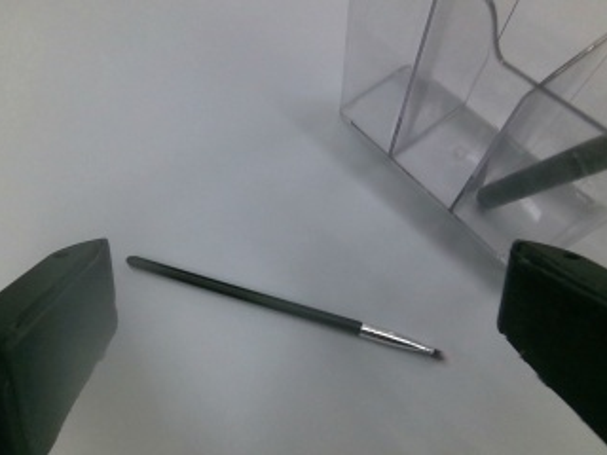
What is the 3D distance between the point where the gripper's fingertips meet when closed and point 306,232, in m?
0.088

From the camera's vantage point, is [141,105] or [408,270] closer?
[408,270]

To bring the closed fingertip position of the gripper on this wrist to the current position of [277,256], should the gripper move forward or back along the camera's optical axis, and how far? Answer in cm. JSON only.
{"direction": "forward", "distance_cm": 8.3}

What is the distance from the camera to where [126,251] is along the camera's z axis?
7.81 inches

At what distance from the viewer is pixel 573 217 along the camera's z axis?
0.479 feet

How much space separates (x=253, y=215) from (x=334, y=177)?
0.046 metres

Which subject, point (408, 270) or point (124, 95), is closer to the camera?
point (408, 270)

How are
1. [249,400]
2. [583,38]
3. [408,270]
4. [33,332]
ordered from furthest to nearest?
[583,38], [408,270], [249,400], [33,332]

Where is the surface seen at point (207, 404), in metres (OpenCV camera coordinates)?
(-0.040, 0.074, 0.168)

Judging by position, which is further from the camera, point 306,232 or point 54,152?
point 54,152

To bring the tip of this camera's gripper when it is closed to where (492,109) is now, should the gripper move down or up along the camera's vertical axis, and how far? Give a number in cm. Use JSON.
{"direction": "up", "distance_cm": 4.8}

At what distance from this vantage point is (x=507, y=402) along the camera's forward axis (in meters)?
0.168

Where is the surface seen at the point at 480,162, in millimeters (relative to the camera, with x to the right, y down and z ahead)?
(68, -25, 165)

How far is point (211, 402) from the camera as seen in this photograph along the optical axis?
0.168 metres

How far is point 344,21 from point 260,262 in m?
0.169

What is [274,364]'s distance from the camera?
175 mm

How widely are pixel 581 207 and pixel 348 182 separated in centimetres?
10.0

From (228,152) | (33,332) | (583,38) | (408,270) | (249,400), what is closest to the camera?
(33,332)

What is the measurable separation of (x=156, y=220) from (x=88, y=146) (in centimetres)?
6.8

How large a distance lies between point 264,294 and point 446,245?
0.087 metres

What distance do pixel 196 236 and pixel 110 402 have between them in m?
0.083

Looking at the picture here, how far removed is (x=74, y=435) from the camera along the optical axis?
16.3cm

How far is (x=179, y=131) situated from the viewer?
22.9 centimetres

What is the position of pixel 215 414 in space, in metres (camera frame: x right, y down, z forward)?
(-0.037, 0.077, 0.167)

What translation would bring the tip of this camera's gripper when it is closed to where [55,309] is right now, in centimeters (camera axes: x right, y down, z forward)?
(-4.1, 0.6, -4.7)

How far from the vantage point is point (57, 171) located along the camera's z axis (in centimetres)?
21.9

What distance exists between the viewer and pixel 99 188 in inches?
8.43
